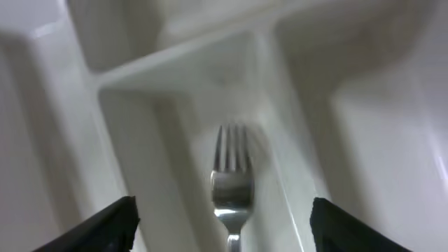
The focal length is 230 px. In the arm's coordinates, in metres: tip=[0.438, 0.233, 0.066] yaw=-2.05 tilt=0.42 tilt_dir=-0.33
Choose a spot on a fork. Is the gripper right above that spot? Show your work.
Fork: pixel (231, 183)
Spot straight below the gripper: (227, 178)
Offset right in the picture: about 0.003 m
Offset up in the picture: about -0.003 m
Picture right, in the arm's axes = (cos(yaw), sin(yaw)) = (cos(-2.05), sin(-2.05)) = (-0.461, -0.887)
Picture up, in the arm's axes = (-sin(yaw), cos(yaw)) = (0.887, -0.461)
Move = offset right * picture right + offset up * picture up = 0.003 * (-0.461, -0.887) + (-0.003) * (0.887, -0.461) = (-0.004, -0.001) m
Target = tip + move = (0.438, 0.233) + (-0.004, -0.001) = (0.434, 0.232) m
Length of the move = sqrt((-0.004)^2 + (-0.001)^2) = 0.004 m
Lined up (within 0.02 m)? 0.004 < 0.02, so yes
